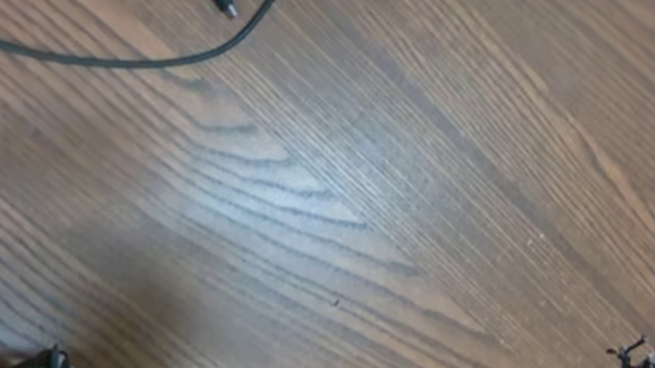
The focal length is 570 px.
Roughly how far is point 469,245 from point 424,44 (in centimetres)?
14.0

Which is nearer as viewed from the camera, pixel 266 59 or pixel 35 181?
pixel 35 181

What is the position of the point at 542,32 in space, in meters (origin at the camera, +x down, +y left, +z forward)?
(-0.110, -0.156, 0.401)

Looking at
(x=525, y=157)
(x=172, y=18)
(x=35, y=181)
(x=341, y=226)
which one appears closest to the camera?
(x=35, y=181)

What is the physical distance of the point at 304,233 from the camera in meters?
0.35

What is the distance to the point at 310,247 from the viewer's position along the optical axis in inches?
13.82

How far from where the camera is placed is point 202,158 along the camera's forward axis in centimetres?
33.4

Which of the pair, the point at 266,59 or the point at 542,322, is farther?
the point at 542,322

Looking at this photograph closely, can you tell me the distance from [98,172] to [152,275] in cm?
6.5

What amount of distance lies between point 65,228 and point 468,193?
9.80 inches

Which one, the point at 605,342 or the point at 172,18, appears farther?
the point at 605,342

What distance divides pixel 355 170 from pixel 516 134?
0.406 feet

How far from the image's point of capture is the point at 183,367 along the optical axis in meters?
0.33

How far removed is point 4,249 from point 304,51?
0.20 meters

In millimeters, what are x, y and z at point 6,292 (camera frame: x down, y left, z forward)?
(58, 170, 306)

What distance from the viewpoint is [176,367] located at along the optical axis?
1.078 feet

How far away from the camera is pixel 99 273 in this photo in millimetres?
319

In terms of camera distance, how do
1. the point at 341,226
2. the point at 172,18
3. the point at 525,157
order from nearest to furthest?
the point at 172,18
the point at 341,226
the point at 525,157

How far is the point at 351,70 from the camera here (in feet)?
1.18

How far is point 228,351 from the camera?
13.26 inches

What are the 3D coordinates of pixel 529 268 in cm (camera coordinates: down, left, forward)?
(6.0, -14.4, 39.5)

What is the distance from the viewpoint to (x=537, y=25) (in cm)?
39.9

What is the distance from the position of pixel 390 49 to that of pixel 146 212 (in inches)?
7.16
